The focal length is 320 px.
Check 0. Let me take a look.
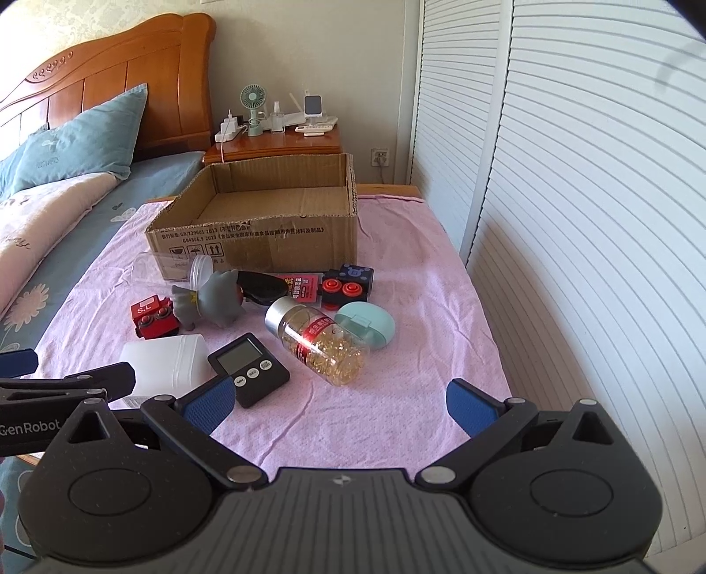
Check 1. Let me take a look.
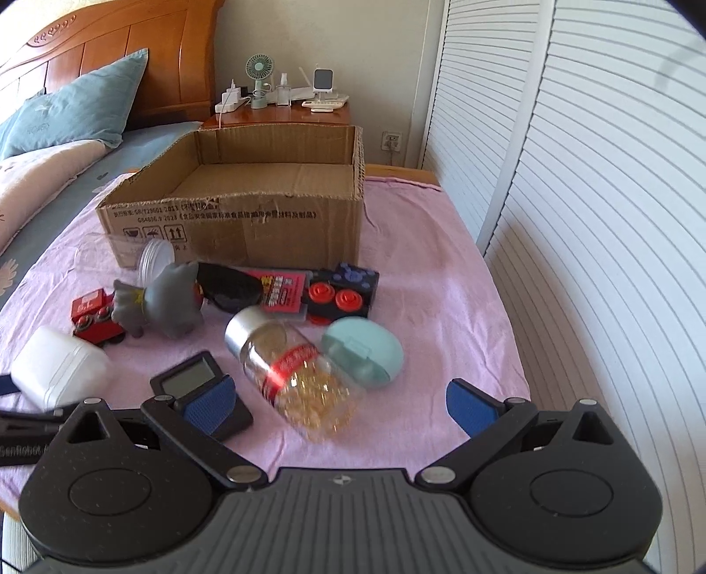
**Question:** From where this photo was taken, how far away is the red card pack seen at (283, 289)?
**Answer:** 272 mm

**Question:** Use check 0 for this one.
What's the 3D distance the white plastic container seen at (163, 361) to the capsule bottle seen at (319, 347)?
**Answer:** 136 mm

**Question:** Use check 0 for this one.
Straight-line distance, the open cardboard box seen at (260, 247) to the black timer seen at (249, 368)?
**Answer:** 145 mm

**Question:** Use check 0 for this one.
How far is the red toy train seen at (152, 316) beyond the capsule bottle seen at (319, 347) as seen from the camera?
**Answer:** 41 mm

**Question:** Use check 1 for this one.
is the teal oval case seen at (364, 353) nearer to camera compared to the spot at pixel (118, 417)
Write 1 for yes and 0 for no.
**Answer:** 0

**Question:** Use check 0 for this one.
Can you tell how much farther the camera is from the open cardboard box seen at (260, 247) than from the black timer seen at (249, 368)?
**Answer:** 77 mm

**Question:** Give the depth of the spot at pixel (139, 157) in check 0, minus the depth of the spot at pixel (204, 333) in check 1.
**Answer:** 837 mm

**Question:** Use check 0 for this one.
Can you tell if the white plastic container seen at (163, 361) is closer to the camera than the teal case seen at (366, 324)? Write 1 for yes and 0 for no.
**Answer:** 1

